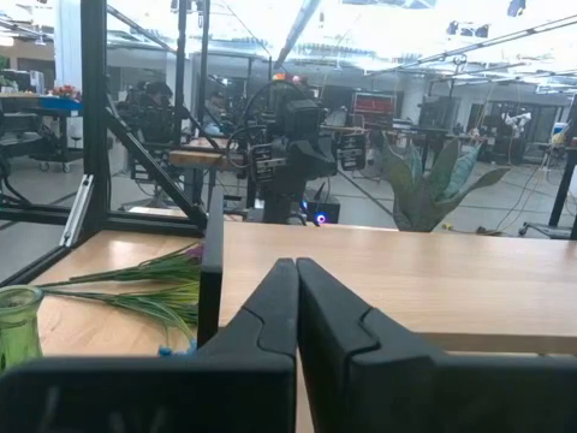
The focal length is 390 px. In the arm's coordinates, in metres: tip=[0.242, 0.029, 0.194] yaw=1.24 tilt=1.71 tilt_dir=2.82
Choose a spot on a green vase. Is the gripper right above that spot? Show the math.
Green vase: at (9, 302)
Spot straight below the gripper: below the image
Error right in the image ≈ -0.167 m
Error up in the image ≈ 0.133 m
Image right, in the arm's axes = (cos(yaw), sin(yaw)) = (cos(1.24), sin(1.24)) = (0.325, 0.946)
Image up, in the arm's axes = (-sin(yaw), cos(yaw)) = (-0.946, 0.325)
Move = error right × image right + error up × image up = -0.167 × (0.325, 0.946) + 0.133 × (-0.946, 0.325) = (-0.180, -0.115) m
New position = tip + move = (0.242, 0.029) + (-0.180, -0.115) = (0.062, -0.086) m
Distance to move = √((-0.180)² + (-0.115)²) = 0.214 m
Lined up (within 0.02 m)? 0.214 ≥ 0.02, so no
